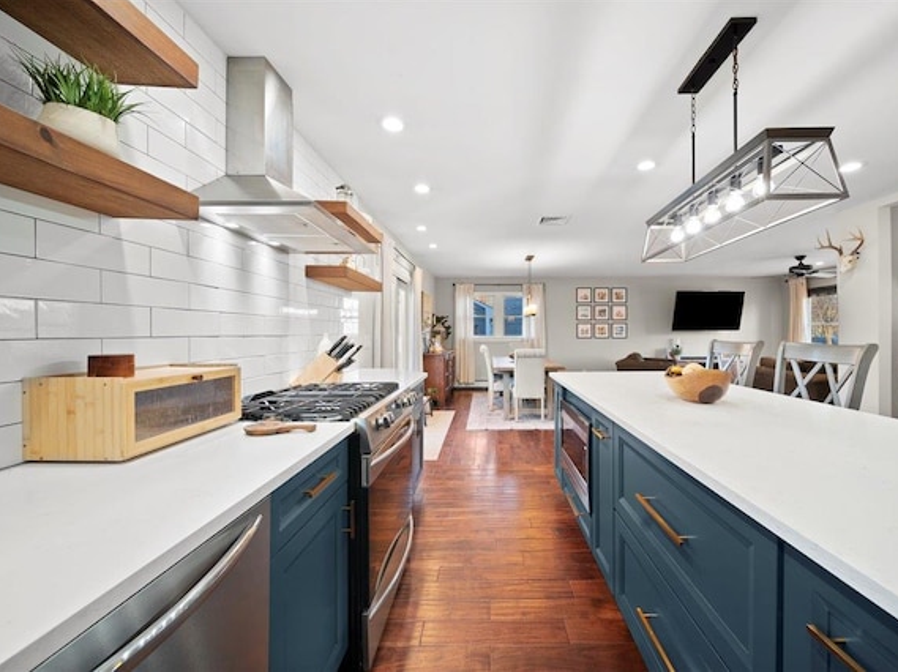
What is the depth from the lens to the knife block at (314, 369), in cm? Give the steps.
Edge pixels: (291, 383), (338, 378)
Actual size across the view ~ 25.5 cm
Size in pixels = sqrt((338 - 291)**2 + (383 - 378)**2) = 47 px
Focal length ~ 390 px
Distance from the camera = focal length * actual size / size in pixels = 390 * 25.5 / 47 = 211.6 cm
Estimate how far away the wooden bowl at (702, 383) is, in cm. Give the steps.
Edge pixels: (665, 378), (730, 385)
Actual size across the view ~ 25.8 cm
Size in pixels = sqrt((730 - 665)**2 + (385 - 378)**2) = 65 px
Distance from the camera = focal length * actual size / size in pixels = 390 * 25.8 / 65 = 154.8 cm
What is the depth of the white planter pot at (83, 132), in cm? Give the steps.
Edge pixels: (41, 107), (119, 141)
Actual size across the view ~ 17.5 cm
Size in pixels = sqrt((119 - 41)**2 + (141 - 107)**2) = 85 px
Distance from the camera = focal length * actual size / size in pixels = 390 * 17.5 / 85 = 80.3 cm
